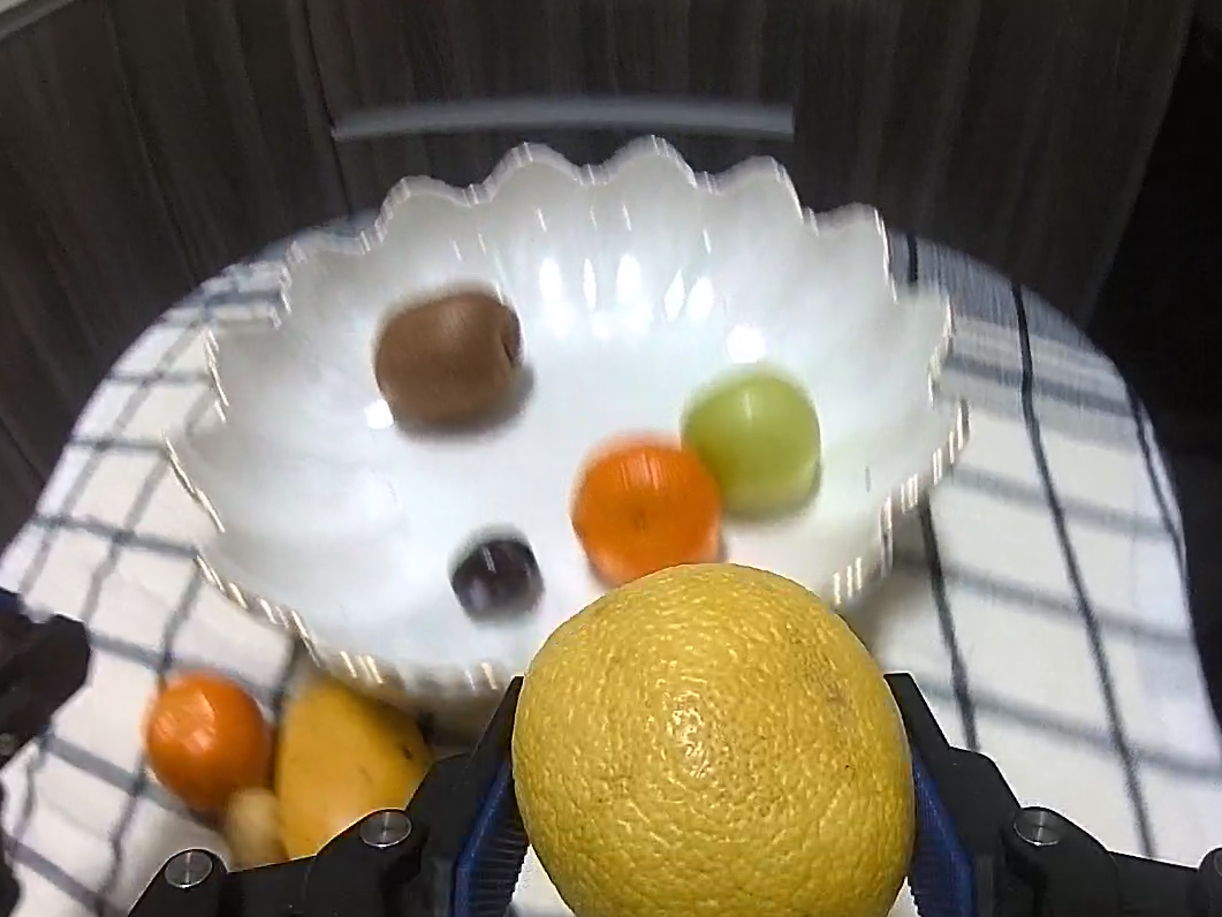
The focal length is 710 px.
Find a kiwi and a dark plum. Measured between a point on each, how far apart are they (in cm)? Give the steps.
Kiwi: pixel (449, 357), depth ~ 25.5 cm
Dark plum: pixel (495, 578), depth ~ 21.5 cm
Offset in the image plane ~ 8.6 cm
Depth offset = 25.5 - 21.5 = 4.0 cm
Distance = sqrt(offset in the image plane**2 + depth offset**2) = sqrt(8.6**2 + 4.0**2) = 9.5 cm
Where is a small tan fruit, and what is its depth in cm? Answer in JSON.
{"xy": [257, 826], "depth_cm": 16.0}
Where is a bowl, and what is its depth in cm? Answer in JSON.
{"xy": [585, 242], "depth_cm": 32.9}
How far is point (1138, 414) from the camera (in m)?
0.314
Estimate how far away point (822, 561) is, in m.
0.207
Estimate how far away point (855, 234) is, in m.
0.279
